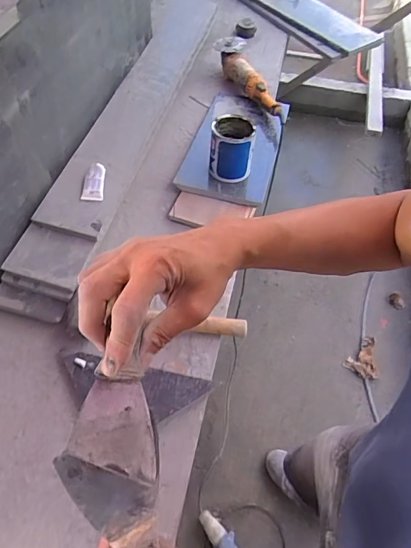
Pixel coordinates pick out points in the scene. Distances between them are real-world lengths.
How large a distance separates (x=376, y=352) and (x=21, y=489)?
136.2 cm

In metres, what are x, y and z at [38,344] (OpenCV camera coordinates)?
(-0.315, 0.132, 0.753)

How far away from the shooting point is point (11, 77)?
67.4 centimetres

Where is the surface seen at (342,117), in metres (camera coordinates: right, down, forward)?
(0.900, -1.033, 2.590)

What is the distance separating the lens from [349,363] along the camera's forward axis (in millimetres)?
1601

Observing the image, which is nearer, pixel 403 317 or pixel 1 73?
pixel 1 73

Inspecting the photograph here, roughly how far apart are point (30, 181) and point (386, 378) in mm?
1420

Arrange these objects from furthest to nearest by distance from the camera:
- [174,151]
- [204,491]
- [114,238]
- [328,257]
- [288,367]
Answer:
1. [288,367]
2. [204,491]
3. [174,151]
4. [114,238]
5. [328,257]

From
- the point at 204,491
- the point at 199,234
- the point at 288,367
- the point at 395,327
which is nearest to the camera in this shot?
the point at 199,234

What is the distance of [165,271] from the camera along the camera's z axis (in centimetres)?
30.7

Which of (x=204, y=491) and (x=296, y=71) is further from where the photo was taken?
(x=296, y=71)

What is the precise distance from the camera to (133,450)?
0.919 ft

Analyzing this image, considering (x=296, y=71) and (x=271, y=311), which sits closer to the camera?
(x=271, y=311)

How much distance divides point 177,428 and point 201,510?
2.591 feet

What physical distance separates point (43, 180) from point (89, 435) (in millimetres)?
727

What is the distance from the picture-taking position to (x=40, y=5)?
0.702m

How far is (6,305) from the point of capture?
2.520 feet

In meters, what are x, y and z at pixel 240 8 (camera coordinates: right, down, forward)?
(0.151, -1.140, 1.644)

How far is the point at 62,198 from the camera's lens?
32.82 inches

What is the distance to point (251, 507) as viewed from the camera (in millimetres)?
1324

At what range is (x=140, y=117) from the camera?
105.9cm

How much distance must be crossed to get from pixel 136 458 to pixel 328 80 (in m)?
2.833

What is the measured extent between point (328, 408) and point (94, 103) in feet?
4.239
